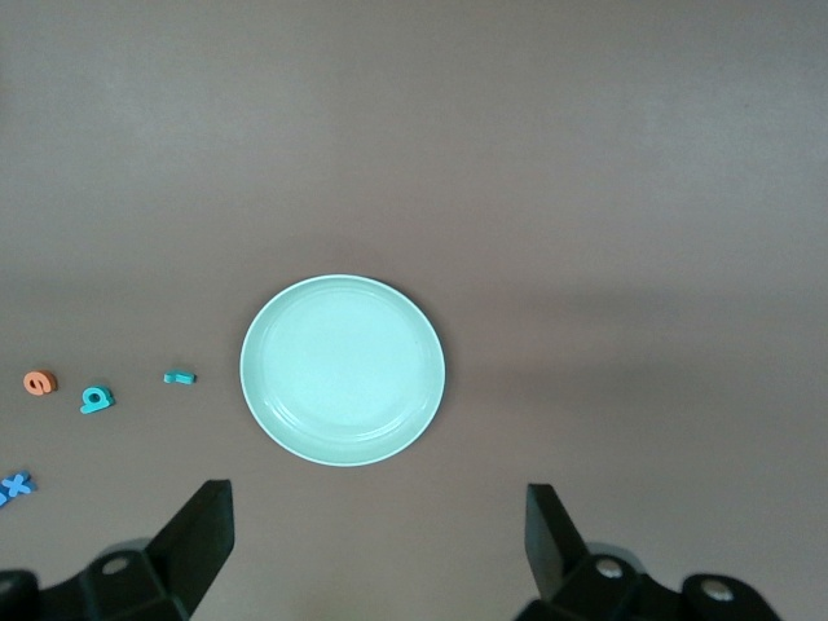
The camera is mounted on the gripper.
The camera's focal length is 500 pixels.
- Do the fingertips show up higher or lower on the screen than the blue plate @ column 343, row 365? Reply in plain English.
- The fingertips are lower in the picture.
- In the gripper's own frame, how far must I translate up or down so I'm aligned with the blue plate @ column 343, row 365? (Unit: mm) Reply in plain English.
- Shift 33 millimetres down.
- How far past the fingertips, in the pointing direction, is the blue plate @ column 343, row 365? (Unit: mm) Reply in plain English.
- Around 340 millimetres forward.
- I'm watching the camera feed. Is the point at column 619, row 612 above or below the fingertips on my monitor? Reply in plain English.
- In the image, the point at column 619, row 612 is below the fingertips.
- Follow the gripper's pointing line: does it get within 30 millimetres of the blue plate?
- No.
